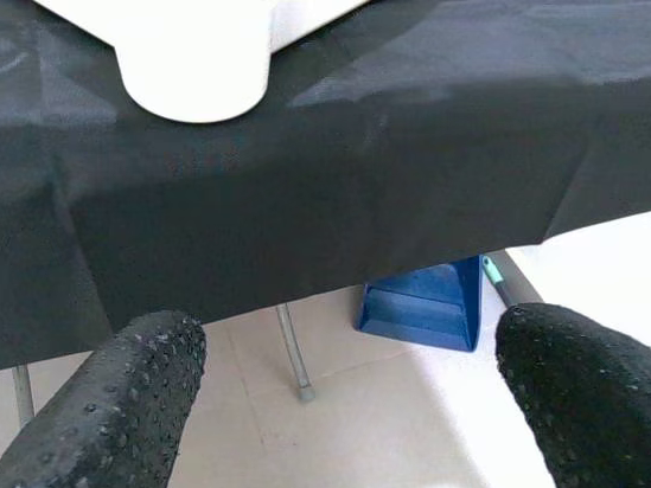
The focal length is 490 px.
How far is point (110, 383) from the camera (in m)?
0.067
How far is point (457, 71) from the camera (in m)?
0.253
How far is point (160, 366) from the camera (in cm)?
7.7
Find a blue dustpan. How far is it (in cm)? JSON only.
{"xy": [422, 308], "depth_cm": 91.0}
